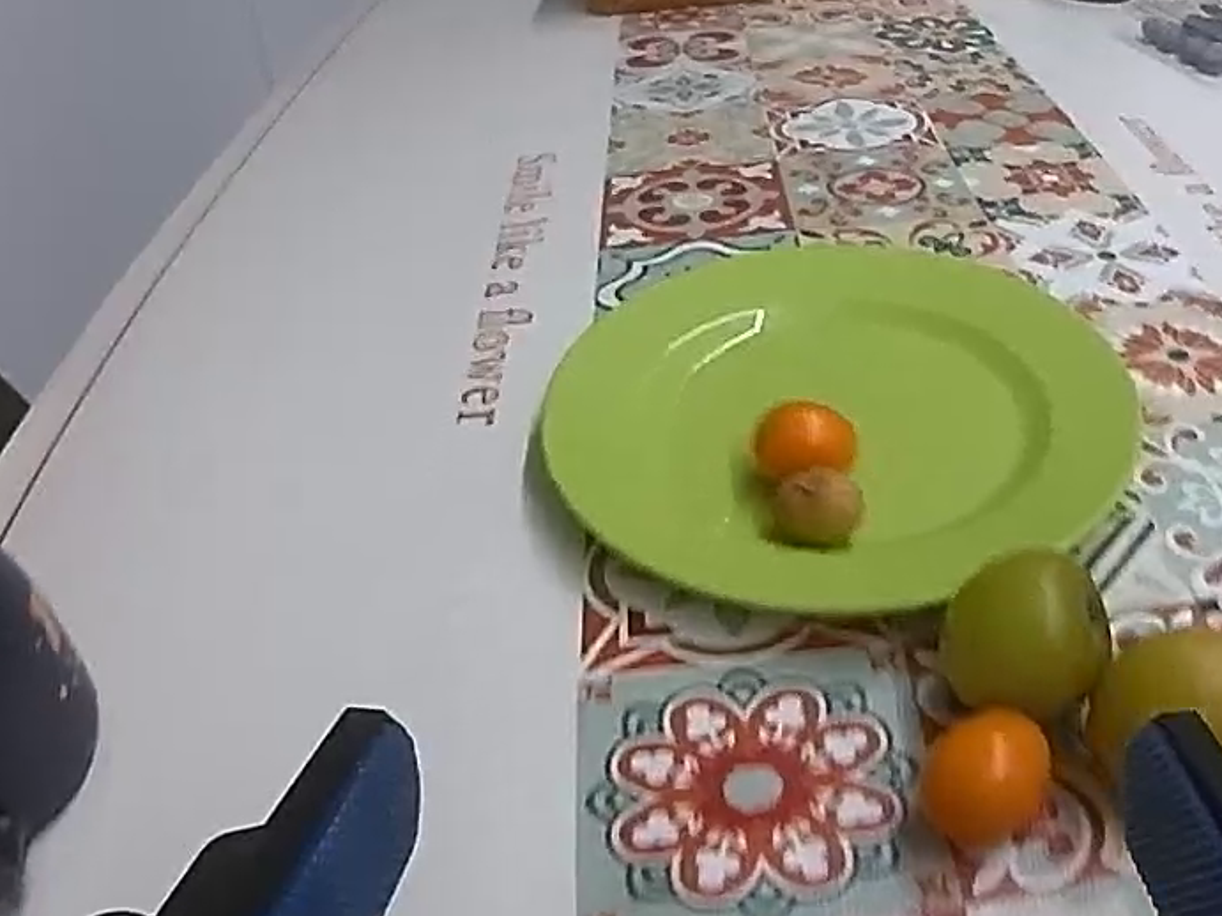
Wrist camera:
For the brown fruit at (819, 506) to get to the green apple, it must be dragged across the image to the right.
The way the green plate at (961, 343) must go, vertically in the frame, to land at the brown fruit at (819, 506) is down.
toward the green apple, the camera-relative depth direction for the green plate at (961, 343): closer
